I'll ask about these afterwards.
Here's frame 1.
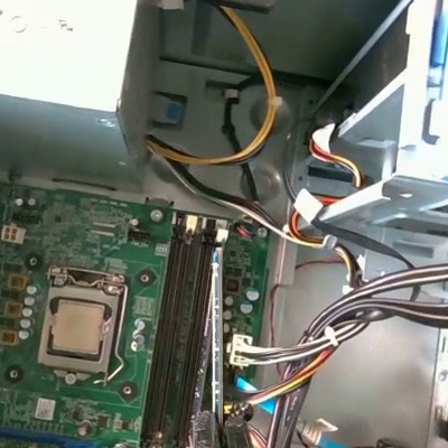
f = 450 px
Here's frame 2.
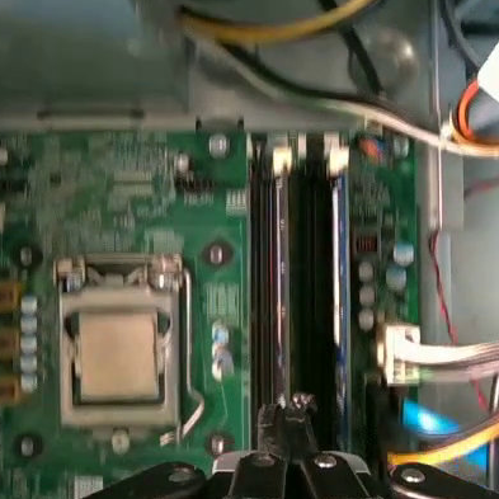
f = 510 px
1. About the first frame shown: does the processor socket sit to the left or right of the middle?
left
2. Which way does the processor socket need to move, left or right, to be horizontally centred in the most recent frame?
right
